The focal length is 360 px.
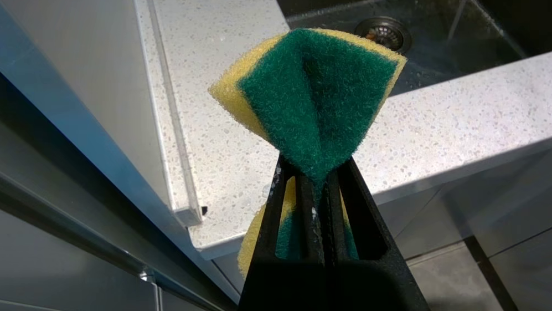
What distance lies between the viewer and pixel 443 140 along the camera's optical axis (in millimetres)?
363

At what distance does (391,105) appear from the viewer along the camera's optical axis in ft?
1.26

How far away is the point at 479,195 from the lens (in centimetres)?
51.3

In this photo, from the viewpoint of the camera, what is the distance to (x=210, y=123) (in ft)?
1.25

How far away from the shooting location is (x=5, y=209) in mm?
173

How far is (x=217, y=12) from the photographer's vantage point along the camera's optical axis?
1.518ft

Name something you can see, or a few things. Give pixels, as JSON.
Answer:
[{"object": "green-and-yellow sponge", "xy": [315, 97]}]

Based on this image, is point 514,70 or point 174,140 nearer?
point 174,140

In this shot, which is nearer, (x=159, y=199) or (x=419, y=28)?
(x=159, y=199)

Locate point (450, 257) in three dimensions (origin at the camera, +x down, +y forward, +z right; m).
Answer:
(0.331, 1.145, 0.568)

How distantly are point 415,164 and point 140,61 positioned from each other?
0.921 feet

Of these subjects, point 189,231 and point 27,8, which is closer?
point 27,8

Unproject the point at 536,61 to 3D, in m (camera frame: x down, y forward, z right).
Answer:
(-0.109, 0.410, 0.302)

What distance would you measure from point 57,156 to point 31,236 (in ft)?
0.15

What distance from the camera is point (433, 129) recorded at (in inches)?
14.55

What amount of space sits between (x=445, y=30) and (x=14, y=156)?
80.0 cm

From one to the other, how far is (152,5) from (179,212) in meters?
0.28

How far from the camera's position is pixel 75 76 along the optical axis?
165mm
